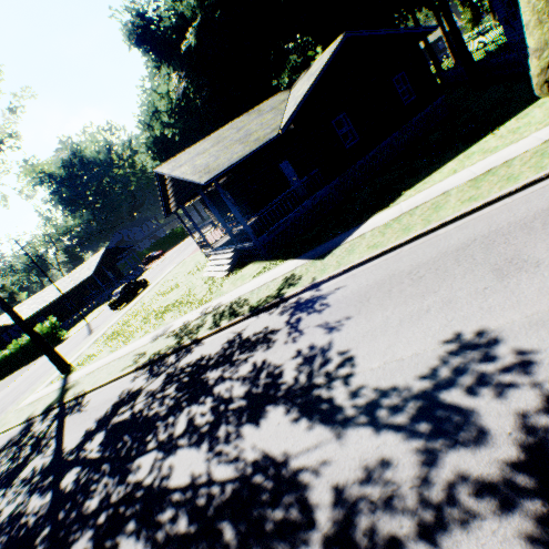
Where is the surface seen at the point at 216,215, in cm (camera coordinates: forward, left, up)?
(1797, 297, 303)

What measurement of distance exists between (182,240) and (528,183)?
2612 inches

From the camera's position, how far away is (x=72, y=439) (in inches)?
454

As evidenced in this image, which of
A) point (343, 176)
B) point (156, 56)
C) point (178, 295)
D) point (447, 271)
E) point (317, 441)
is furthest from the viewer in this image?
point (156, 56)

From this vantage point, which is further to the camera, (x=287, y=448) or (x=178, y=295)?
(x=178, y=295)

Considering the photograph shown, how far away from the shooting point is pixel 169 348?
44.2 feet

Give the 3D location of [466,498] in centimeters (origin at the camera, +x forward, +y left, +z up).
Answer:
(367, -192, -224)

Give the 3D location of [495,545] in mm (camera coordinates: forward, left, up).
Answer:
(3240, -1940, -2379)

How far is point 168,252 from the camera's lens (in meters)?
66.4

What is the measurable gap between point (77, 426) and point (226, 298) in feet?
22.7

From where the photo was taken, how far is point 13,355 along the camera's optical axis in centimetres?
4314

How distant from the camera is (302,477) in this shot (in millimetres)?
5036

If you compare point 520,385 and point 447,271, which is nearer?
point 520,385

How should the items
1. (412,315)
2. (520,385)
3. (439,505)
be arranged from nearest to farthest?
1. (439,505)
2. (520,385)
3. (412,315)

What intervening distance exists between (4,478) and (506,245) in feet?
54.0

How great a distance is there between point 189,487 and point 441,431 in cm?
435

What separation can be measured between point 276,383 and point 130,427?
5005mm

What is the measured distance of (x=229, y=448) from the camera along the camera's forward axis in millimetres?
6508

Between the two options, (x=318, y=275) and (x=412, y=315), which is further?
(x=318, y=275)

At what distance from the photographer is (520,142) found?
10.5 meters

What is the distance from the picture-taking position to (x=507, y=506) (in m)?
3.42

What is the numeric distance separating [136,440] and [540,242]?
9677mm

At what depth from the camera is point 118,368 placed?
50.3 feet
